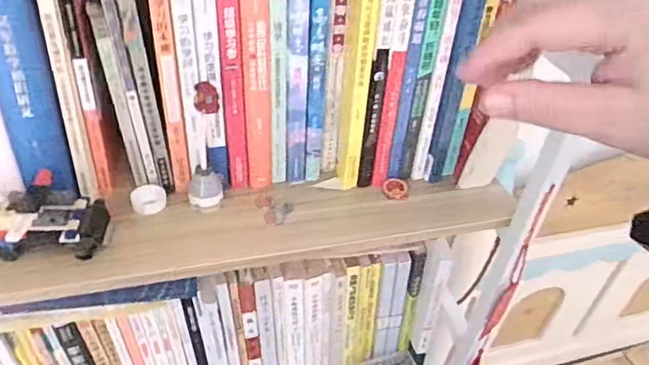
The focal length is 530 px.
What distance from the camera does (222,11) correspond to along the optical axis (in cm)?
42.7

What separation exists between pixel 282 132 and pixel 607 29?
1.026ft

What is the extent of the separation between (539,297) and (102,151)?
913 mm

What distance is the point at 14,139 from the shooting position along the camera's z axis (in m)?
0.42

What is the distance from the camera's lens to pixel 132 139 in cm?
47.7

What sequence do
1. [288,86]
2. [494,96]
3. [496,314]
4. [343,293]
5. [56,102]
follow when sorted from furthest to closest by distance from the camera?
[343,293] > [496,314] > [288,86] > [56,102] > [494,96]

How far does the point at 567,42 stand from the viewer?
25.6 centimetres

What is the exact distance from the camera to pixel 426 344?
706 mm

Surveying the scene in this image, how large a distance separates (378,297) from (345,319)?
5.1 cm

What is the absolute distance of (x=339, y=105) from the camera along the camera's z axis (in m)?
0.52

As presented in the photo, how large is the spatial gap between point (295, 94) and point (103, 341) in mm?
382

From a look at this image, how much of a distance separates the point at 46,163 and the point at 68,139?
26 mm

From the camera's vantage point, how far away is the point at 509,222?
1.744ft

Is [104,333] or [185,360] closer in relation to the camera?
[104,333]

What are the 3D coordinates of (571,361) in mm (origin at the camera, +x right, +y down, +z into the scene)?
(561, 405, 1200)

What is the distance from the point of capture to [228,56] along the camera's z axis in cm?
44.9

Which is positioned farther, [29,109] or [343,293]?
[343,293]

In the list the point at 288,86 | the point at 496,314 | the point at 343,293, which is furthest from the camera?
the point at 343,293

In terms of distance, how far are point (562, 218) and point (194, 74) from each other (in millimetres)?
717

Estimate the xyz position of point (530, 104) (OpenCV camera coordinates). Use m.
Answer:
(0.104, -0.040, 0.267)

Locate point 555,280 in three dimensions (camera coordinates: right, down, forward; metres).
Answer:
(0.450, 0.191, 1.033)

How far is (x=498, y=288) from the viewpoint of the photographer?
1.886 feet

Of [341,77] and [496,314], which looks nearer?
[341,77]
